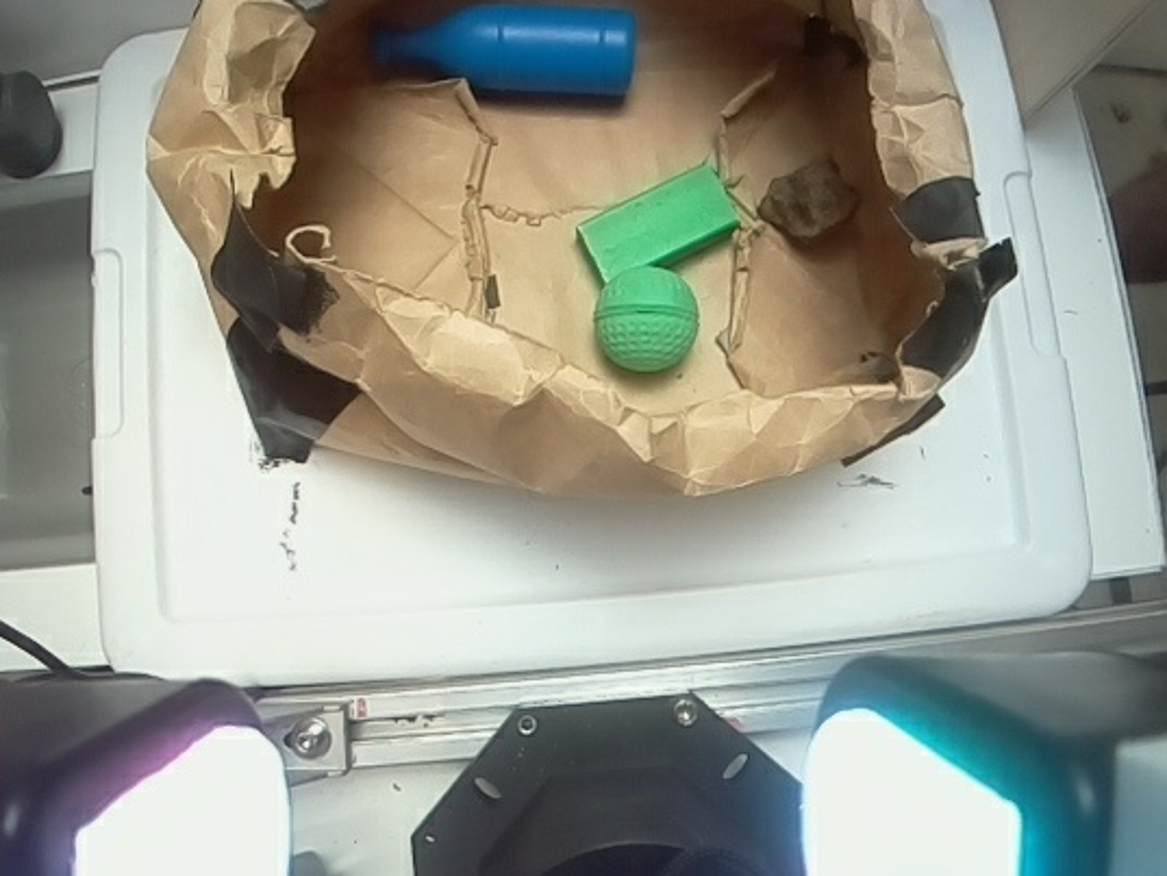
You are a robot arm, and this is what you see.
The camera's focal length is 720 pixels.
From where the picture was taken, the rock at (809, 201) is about 28.0 cm away.
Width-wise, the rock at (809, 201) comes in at 3.2 cm.
